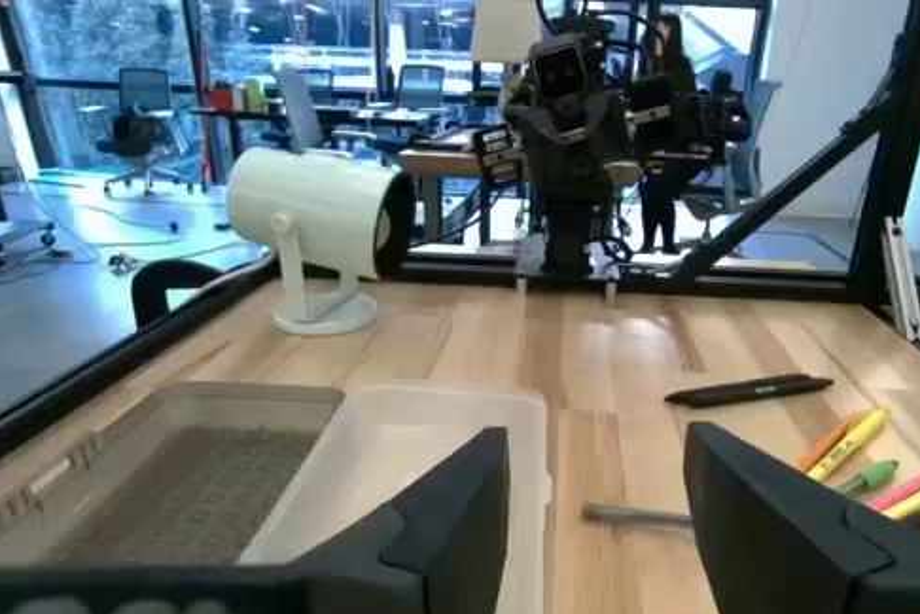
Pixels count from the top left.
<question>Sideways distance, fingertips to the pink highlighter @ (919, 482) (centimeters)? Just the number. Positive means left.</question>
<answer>-23.3</answer>
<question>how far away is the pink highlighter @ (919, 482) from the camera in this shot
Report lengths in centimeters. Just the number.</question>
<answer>40.0</answer>
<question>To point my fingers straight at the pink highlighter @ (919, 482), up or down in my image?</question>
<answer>down</answer>
